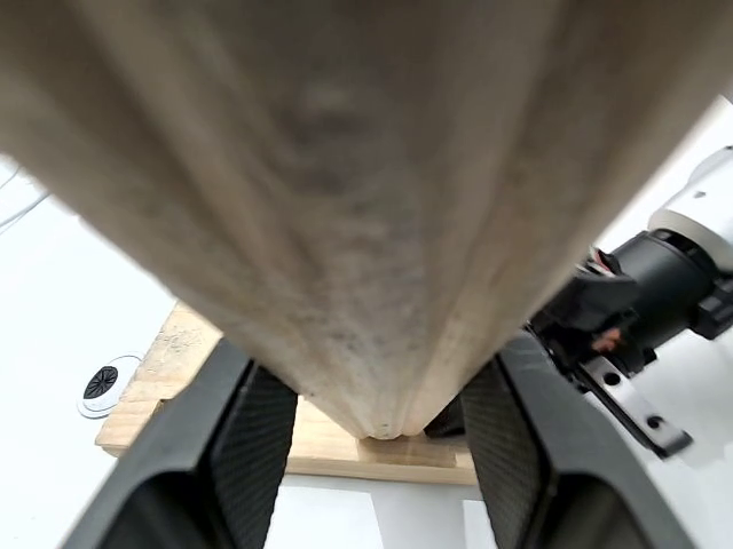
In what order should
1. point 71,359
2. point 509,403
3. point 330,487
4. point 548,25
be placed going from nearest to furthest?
1. point 548,25
2. point 509,403
3. point 330,487
4. point 71,359

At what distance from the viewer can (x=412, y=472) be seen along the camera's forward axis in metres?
0.168

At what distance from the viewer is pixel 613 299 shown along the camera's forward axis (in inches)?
5.45

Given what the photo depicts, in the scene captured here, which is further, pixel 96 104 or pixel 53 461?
pixel 53 461

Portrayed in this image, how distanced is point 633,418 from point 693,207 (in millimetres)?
100

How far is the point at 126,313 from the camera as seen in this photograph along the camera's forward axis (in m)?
0.272

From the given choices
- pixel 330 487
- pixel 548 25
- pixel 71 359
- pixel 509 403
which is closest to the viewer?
pixel 548 25

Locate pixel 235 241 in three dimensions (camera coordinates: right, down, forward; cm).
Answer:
(-1.8, -0.7, 4.4)

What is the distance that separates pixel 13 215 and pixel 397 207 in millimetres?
546

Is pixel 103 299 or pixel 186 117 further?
pixel 103 299

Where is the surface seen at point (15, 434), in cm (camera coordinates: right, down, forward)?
(-23.0, 8.7, 21.8)

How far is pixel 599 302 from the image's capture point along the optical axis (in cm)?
13.6

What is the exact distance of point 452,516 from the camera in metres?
0.166

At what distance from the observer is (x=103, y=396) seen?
9.09 inches

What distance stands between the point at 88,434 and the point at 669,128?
11.59 inches

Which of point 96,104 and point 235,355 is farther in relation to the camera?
point 235,355

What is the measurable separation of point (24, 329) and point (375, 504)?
0.306 metres

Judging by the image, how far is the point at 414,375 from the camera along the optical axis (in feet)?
0.231

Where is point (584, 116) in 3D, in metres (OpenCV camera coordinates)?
(0.021, -0.019, 0.035)

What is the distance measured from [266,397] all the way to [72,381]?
25.6 cm

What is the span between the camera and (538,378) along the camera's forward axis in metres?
0.063

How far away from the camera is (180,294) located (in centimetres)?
5.1

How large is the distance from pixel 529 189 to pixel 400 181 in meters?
0.015
